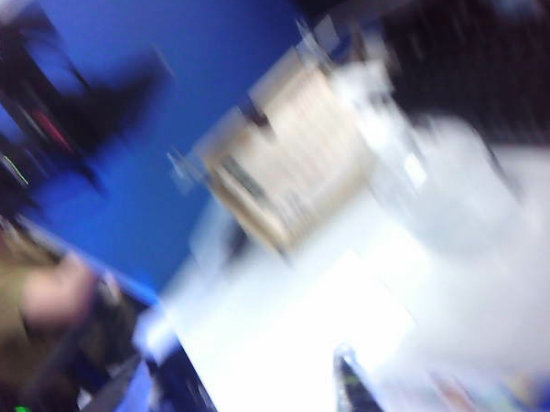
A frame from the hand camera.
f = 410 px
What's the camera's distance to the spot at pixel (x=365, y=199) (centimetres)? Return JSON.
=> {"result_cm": 47}
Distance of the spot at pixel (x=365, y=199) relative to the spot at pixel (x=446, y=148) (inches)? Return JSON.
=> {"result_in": 7}
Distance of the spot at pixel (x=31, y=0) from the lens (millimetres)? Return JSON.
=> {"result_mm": 539}
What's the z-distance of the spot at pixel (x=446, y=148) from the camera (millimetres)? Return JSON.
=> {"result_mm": 286}
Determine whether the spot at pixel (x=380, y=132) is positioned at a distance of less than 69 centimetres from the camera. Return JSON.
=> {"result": true}
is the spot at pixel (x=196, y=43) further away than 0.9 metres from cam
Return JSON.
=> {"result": false}
